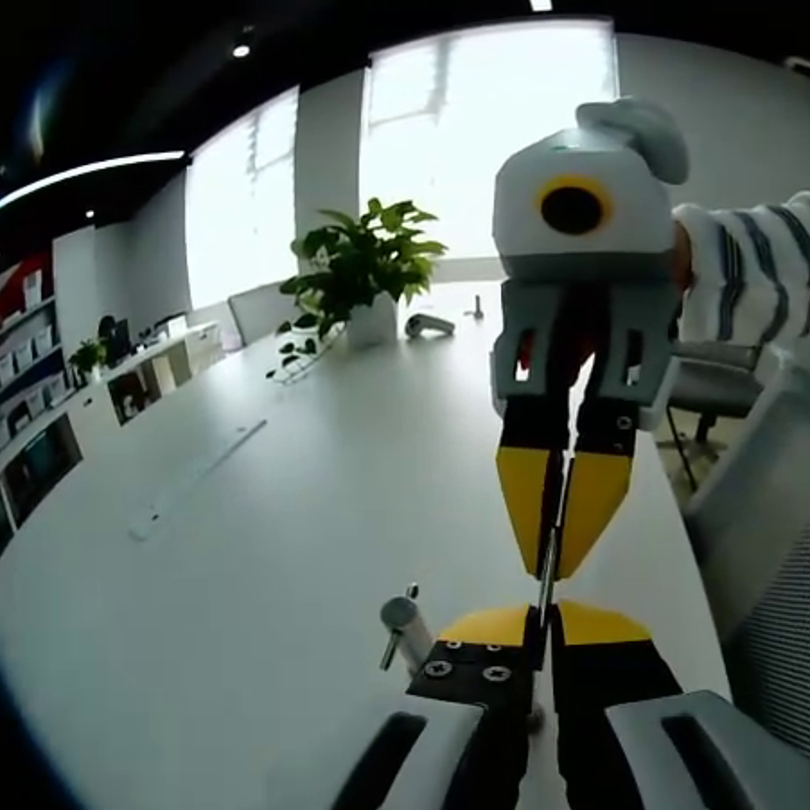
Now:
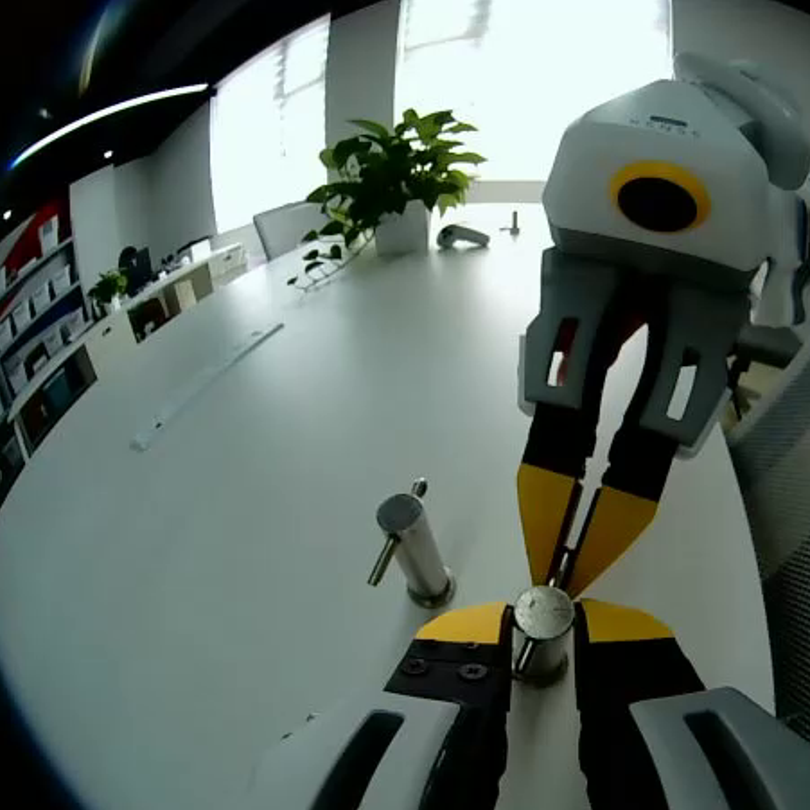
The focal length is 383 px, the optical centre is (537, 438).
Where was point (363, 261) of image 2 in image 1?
[336, 353]
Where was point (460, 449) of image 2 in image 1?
[442, 548]
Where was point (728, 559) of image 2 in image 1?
[686, 622]
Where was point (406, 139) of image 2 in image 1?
[371, 228]
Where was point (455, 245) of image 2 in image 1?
[422, 333]
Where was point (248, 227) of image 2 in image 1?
[222, 305]
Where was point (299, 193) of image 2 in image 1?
[270, 274]
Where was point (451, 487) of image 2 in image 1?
[437, 582]
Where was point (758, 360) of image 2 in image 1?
[719, 413]
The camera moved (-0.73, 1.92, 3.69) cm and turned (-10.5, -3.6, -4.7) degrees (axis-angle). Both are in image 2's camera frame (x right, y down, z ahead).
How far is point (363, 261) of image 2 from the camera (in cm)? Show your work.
Match in image 1: (336, 353)
Lens distortion: too large to triangulate
Depth ≈ 74.0 cm
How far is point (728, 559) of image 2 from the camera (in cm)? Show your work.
Match in image 1: (686, 622)
Lens distortion: too large to triangulate
Depth ≈ 20.0 cm
